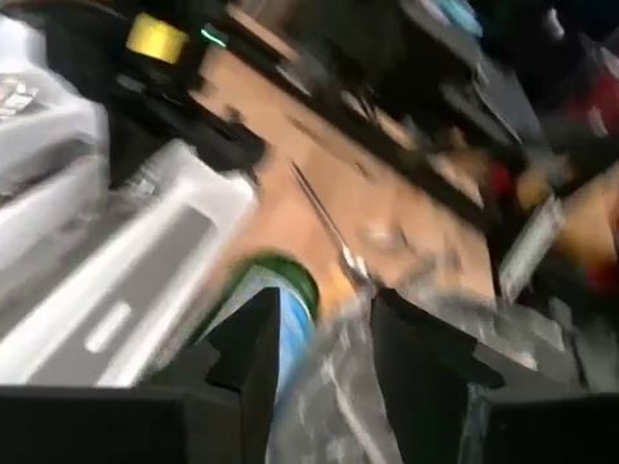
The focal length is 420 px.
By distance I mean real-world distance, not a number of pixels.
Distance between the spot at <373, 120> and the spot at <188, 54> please I get 52.3 cm.
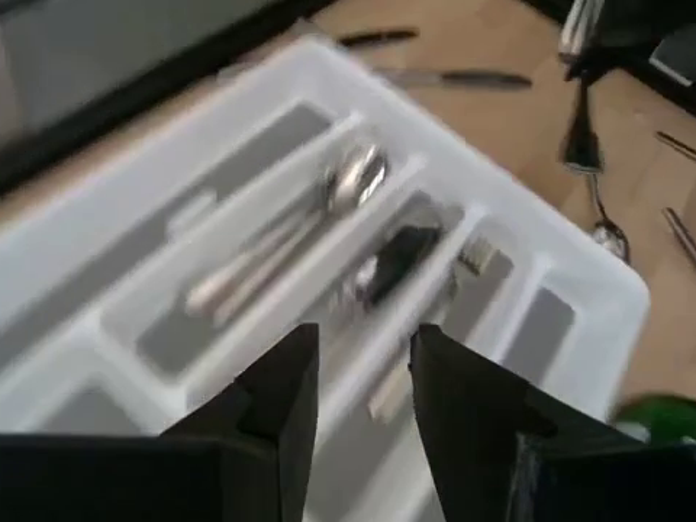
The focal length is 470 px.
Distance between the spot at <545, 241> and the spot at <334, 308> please I get 16.5 cm.
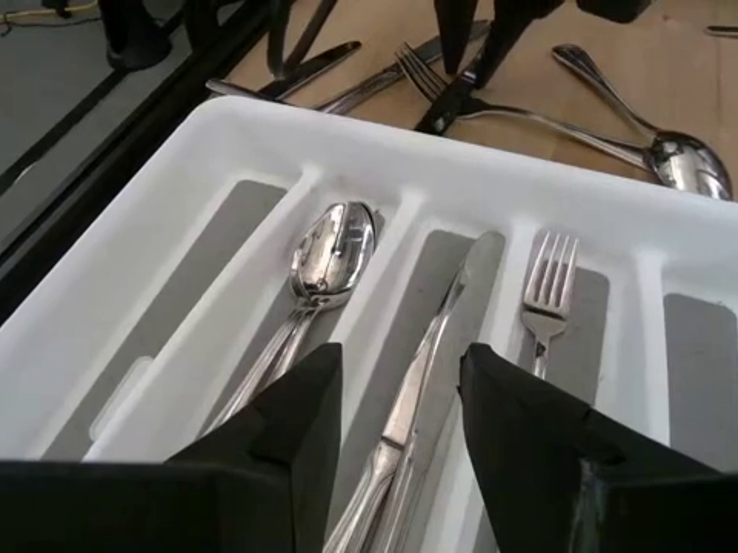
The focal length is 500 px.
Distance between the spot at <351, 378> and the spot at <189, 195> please I get 13.9 cm.
